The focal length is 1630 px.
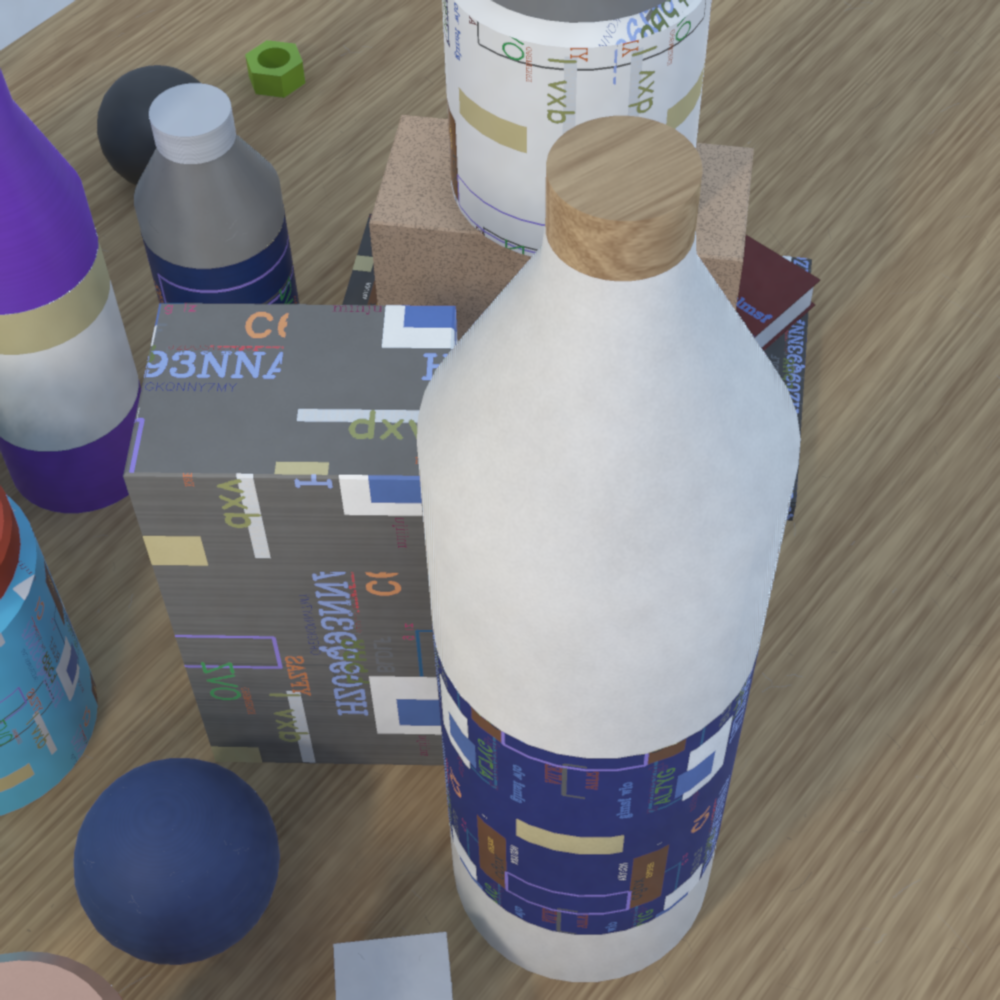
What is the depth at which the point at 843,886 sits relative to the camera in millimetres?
552

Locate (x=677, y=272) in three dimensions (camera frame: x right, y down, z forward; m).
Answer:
(0.035, -0.045, 0.319)

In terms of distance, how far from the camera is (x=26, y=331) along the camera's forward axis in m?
0.568

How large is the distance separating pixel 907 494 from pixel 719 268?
13.1cm

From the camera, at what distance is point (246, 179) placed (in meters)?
0.613

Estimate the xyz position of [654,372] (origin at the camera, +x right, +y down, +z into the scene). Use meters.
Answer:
(0.031, -0.026, 0.328)

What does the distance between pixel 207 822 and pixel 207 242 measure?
8.92 inches

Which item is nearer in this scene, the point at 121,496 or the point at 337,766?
the point at 337,766

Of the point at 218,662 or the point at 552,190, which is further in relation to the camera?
the point at 218,662

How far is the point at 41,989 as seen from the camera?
409mm

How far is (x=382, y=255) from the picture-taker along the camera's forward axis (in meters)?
0.616

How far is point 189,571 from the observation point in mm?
486

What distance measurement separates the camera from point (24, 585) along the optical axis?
1.674ft

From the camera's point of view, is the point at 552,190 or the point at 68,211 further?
the point at 68,211

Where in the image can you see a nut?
[275, 68]

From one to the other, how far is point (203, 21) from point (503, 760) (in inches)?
21.44

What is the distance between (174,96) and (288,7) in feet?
0.883

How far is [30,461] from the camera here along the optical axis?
0.627 meters
